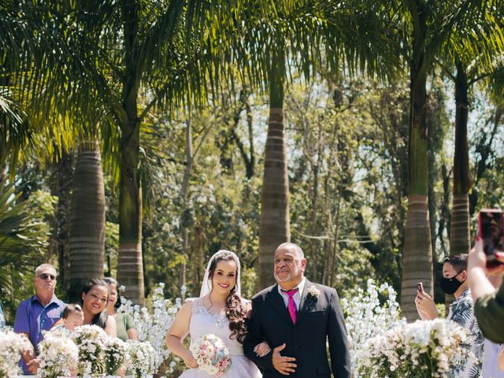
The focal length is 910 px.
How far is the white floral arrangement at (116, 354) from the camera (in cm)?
765.2
